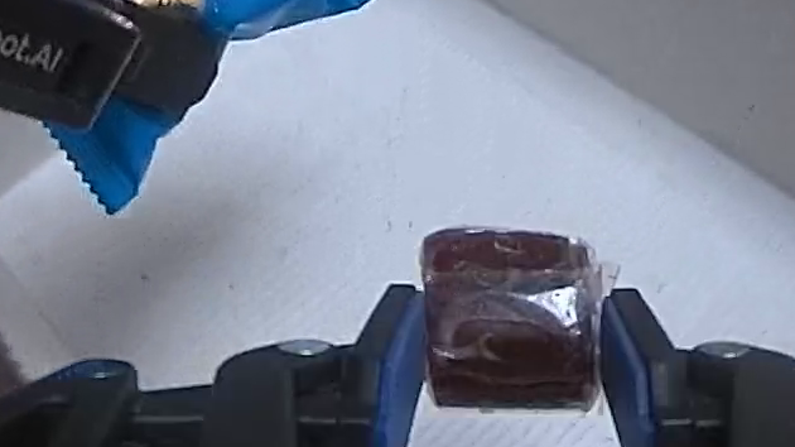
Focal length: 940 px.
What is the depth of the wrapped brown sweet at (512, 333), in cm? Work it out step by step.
Real span ≈ 3.0 cm
Edge pixels: (512, 230), (512, 409)
Apparent span = 409 − 230 = 179 px
Depth = focal length × real span / apparent span = 940 × 3.0 / 179 = 15.8 cm
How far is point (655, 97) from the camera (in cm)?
32.8
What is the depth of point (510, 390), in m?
0.144
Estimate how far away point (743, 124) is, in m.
0.305
